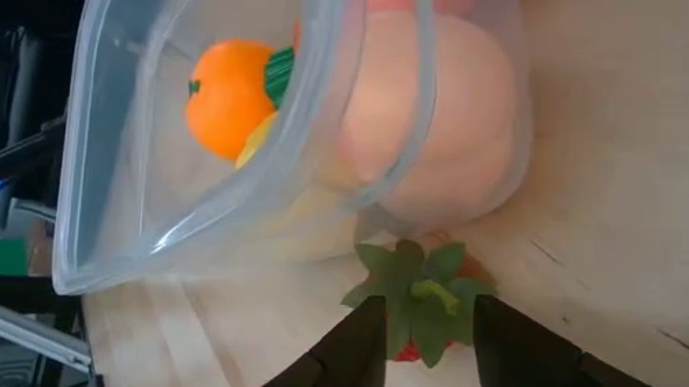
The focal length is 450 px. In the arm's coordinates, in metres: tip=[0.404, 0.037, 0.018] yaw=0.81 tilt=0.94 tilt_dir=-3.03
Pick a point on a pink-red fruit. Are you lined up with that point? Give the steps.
Pink-red fruit: at (431, 131)
Spot straight below the gripper: (454, 311)
Gap right in the image ~ 0.012 m (measured parallel to the ground, though from here the point appears left of the landing spot)
Gap up in the image ~ 0.039 m
Image right, in the arm's axes = (cos(yaw), sin(yaw)) = (cos(0.81), sin(0.81)) = (0.689, 0.724)
Image up, in the arm's axes = (-sin(yaw), cos(yaw)) = (-0.724, 0.689)
Move = gap right * image right + gap up * image up = 0.012 * (0.689, 0.724) + 0.039 * (-0.724, 0.689) = (-0.020, 0.036) m
New position = tip + move = (0.404, 0.037) + (-0.020, 0.036) = (0.384, 0.073) m
Length of the move = sqrt((-0.020)**2 + 0.036**2) = 0.041 m
Lined up (within 0.02 m)? 0.041 >= 0.02, so no
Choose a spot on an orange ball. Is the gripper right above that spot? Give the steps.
Orange ball: at (228, 96)
Spot straight below the gripper: (454, 311)
Gap right in the image ~ -0.086 m
Gap up in the image ~ 0.083 m
Image right, in the arm's axes = (cos(yaw), sin(yaw)) = (cos(0.81), sin(0.81)) = (0.689, 0.724)
Image up, in the arm's axes = (-sin(yaw), cos(yaw)) = (-0.724, 0.689)
Move = gap right * image right + gap up * image up = -0.086 * (0.689, 0.724) + 0.083 * (-0.724, 0.689) = (-0.119, -0.005) m
New position = tip + move = (0.404, 0.037) + (-0.119, -0.005) = (0.285, 0.032) m
Length of the move = sqrt((-0.119)**2 + (-0.005)**2) = 0.119 m
Lined up (within 0.02 m)? 0.119 >= 0.02, so no
